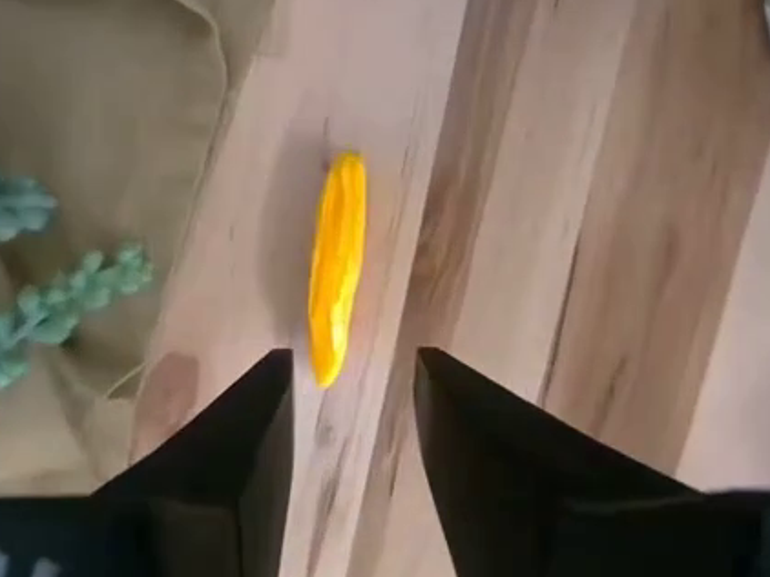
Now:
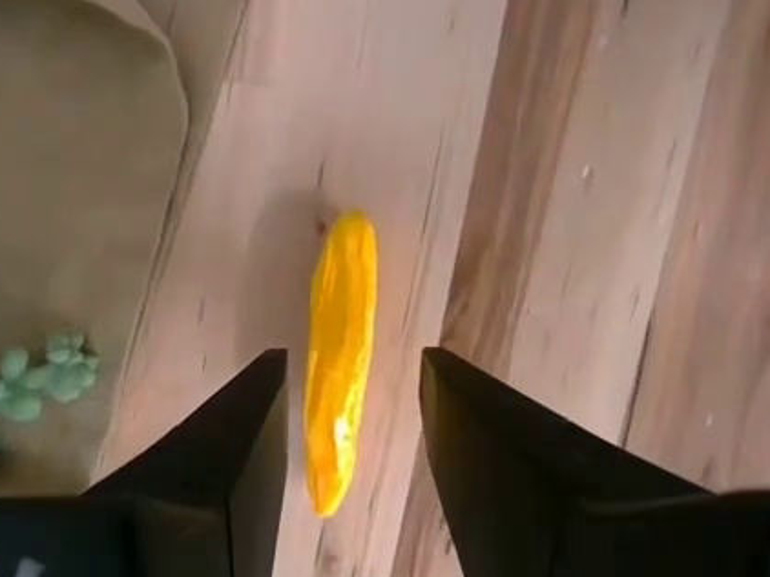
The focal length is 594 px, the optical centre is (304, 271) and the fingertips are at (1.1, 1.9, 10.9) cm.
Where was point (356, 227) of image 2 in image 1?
[349, 162]
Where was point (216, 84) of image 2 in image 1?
[248, 57]
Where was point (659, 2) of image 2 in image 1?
out of view
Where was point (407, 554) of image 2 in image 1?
[388, 424]
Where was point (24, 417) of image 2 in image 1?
[97, 305]
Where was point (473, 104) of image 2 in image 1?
[441, 76]
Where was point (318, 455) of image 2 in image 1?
[318, 336]
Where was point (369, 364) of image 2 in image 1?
[360, 267]
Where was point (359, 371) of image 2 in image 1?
[351, 270]
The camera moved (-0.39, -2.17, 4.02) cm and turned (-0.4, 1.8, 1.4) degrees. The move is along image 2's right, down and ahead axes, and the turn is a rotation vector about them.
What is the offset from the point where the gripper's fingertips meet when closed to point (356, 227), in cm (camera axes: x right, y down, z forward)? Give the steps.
Match in image 1: (349, 162)
Lens distortion: small
Corrected for the turn = (349, 162) rotated by (0.4, -1.8, -1.4) degrees = (328, 157)
Shift in y = 157 - 227 = -70 px
Pixels from centre = 157 - 271 = -114 px
Depth = (focal length × move down - pixels from centre × move ahead) / shift = (594 × (-2.17) - (-114) × 4.02) / (-70) = (-1288.98 - (-458.28)) / (-70) = -830.7 / (-70) = 11.9 cm
Right of the camera = (x - centre x) × depth / focal length = (356 - 304) × 11.9 / 594 = 1.0 cm
Down from the camera = (y - centre y) × depth / focal length = (227 - 271) × 11.9 / 594 = -0.9 cm
Offset = (right, down, depth) - fingertips = (1.0, -0.9, 11.9) - (1.1, 1.9, 10.9) = (-0.1, -2.8, 1.0) cm
Would closing now pinch that exact spot? no
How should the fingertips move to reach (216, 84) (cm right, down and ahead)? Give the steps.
Match in image 1: (248, 57)
Lens distortion: small
Corrected for the turn = (248, 57) rotated by (0.4, -1.8, -1.4) degrees = (224, 53)
Shift in y = 53 - 84 = -31 px
Pixels from centre = 53 - 271 = -218 px
Depth = (focal length × move down - pixels from centre × move ahead) / shift = (594 × (-2.17) - (-218) × 4.02) / (-31) = (-1288.98 - (-876.36)) / (-31) = -412.62 / (-31) = 13.3 cm
Right of the camera = (x - centre x) × depth / focal length = (216 - 304) × 13.3 / 594 = -2.0 cm
Down from the camera = (y - centre y) × depth / focal length = (84 - 271) × 13.3 / 594 = -4.2 cm
Offset = (right, down, depth) - fingertips = (-2.0, -4.2, 13.3) - (1.1, 1.9, 10.9) = (-3.1, -6.1, 2.4) cm
Would closing now pinch that exact spot? no
